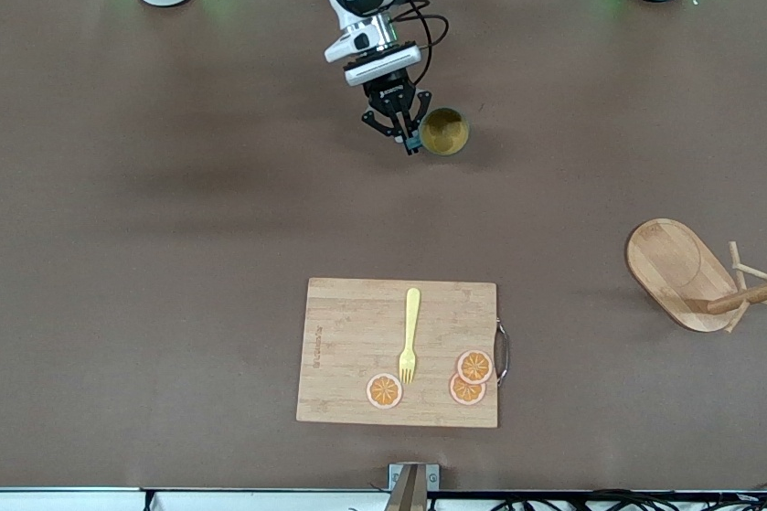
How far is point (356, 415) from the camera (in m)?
0.980
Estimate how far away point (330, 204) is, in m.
1.130
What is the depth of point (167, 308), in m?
1.064
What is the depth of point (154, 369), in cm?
102.6
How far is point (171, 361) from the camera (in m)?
1.032
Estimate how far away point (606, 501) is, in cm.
95.5
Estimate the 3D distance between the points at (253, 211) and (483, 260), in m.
0.435
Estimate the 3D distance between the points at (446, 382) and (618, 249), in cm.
39.1
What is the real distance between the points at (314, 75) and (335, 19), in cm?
13.9
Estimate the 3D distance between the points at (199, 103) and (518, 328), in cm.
75.5
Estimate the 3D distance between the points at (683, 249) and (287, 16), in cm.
90.8
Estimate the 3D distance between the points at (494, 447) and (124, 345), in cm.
65.1
